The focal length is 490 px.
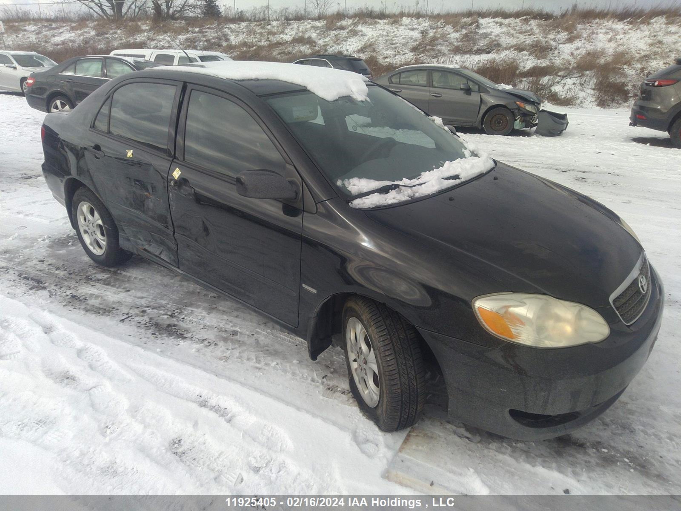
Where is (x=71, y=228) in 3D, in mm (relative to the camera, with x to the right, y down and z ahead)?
(-2873, -290, 5203)

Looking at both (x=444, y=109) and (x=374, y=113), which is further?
(x=444, y=109)

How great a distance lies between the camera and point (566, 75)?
725 inches

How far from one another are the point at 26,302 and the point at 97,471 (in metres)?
2.00

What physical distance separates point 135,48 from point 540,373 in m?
39.4

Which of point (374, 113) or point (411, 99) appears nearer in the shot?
point (374, 113)

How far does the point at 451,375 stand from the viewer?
219cm

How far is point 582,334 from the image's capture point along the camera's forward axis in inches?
80.7

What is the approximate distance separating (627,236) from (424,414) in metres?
1.54

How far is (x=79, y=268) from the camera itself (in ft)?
14.2

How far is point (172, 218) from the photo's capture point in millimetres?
3285

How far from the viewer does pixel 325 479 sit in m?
2.22

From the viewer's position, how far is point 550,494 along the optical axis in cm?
216

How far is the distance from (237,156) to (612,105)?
16.6 metres

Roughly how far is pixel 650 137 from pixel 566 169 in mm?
4220

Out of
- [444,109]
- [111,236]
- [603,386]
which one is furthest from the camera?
[444,109]

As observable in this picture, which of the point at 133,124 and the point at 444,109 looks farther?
the point at 444,109

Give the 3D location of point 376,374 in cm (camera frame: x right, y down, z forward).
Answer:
(18, 60, 246)

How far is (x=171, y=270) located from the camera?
353 centimetres

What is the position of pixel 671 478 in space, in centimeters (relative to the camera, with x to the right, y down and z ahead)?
(150, 101, 221)

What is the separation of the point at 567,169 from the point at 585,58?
15754 mm

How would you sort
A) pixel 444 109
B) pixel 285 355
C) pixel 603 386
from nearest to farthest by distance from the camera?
pixel 603 386 < pixel 285 355 < pixel 444 109

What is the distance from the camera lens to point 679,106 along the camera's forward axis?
889 cm
